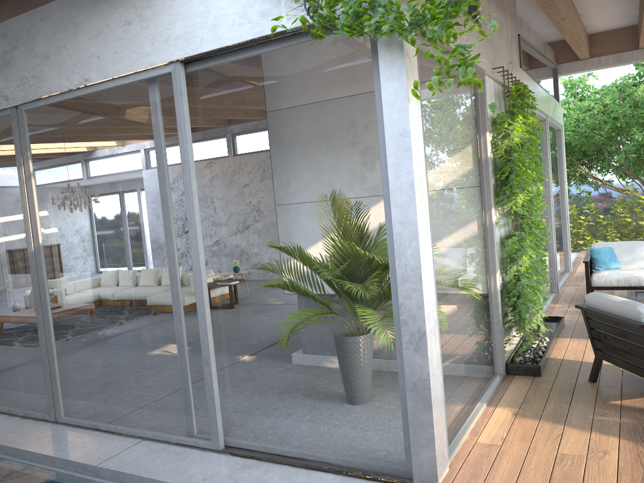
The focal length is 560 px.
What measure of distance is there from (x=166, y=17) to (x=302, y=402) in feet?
9.01

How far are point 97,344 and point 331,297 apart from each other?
7.13 feet

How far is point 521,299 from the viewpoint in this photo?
495 centimetres

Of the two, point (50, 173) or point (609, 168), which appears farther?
point (609, 168)

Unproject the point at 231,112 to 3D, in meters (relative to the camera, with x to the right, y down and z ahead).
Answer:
(-0.60, -0.86, 3.72)

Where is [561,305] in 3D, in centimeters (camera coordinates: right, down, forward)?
(324, 86, 752)

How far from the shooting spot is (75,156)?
14.4 ft

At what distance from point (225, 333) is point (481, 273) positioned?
2084mm

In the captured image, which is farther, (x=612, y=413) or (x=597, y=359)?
(x=597, y=359)

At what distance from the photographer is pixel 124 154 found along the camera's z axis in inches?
162

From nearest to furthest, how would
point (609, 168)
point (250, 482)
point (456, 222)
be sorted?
point (250, 482) → point (456, 222) → point (609, 168)

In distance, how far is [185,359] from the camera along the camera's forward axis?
13.3 ft

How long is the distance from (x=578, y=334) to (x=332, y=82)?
4.30m

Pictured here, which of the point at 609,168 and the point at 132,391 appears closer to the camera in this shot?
the point at 132,391

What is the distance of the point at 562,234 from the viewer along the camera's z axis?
961cm

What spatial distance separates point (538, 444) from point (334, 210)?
1.98 metres

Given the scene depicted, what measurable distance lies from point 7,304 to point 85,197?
1.49 meters

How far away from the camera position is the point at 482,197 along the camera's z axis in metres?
4.64

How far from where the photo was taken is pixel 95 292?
444cm

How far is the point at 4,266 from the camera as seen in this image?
501 centimetres

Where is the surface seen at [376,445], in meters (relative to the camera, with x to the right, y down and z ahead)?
(0.34, 1.26, 3.45)

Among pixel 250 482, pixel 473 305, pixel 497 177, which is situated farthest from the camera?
pixel 497 177

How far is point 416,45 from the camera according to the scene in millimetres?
3239
